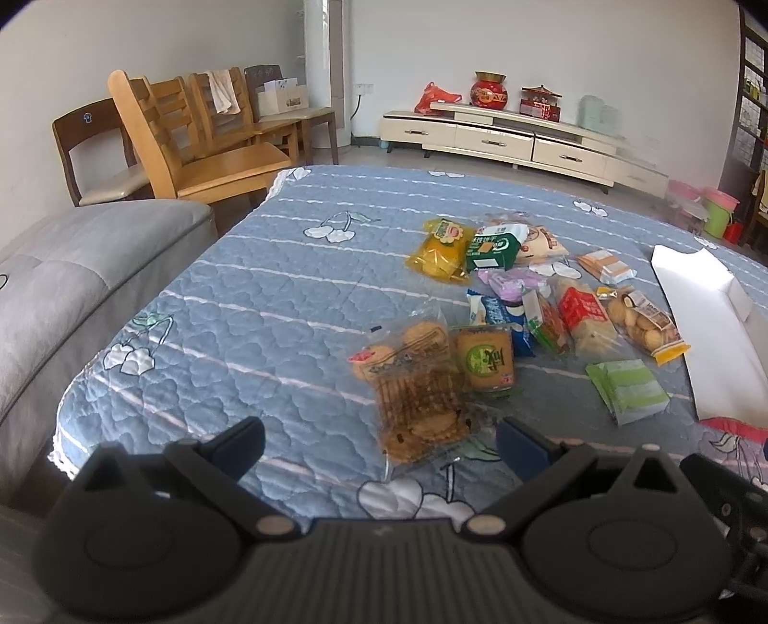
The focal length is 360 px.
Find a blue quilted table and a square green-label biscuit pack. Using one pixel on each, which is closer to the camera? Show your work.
Blue quilted table: pixel (269, 307), depth ~ 34.5 cm
Square green-label biscuit pack: pixel (484, 358), depth ~ 26.2 cm
Compare the depths: 26.2 < 34.5
Closer: square green-label biscuit pack
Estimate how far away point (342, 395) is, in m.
0.27
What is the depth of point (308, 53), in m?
2.15
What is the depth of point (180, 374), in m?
0.28
